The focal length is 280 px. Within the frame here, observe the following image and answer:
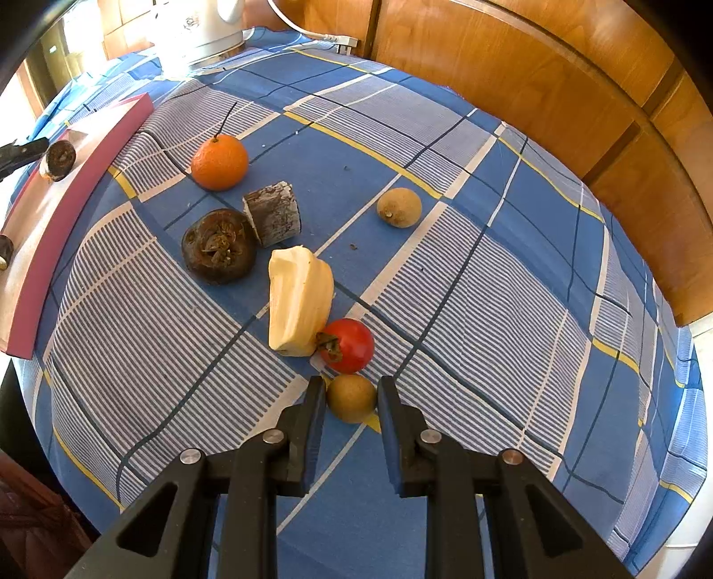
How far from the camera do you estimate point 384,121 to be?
21.3cm

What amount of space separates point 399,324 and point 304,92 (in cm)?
26.1

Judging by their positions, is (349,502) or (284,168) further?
(284,168)

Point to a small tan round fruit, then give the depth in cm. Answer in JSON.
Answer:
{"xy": [351, 397], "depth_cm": 11.5}

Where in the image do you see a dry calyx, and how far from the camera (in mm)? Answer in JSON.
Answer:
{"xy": [333, 348], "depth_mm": 117}

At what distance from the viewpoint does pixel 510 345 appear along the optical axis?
0.154m

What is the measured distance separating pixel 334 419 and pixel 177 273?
0.125 metres

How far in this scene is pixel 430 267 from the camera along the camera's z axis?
0.165m

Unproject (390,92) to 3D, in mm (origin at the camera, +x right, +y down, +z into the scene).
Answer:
(45, -250, 238)

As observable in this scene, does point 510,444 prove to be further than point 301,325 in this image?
Yes

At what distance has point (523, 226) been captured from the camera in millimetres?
191

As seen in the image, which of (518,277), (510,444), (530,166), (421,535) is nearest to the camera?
(421,535)

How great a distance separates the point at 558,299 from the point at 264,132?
28.1 centimetres

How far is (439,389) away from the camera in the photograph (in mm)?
140

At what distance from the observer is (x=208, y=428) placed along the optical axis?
116mm

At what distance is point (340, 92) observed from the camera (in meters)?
0.226

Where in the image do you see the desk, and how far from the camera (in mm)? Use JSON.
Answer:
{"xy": [490, 223], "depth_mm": 185}

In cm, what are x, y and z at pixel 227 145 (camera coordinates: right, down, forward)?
(-8.0, -10.8, 14.2)

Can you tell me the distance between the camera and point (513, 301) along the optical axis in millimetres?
165

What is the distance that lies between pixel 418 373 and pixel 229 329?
0.104 meters
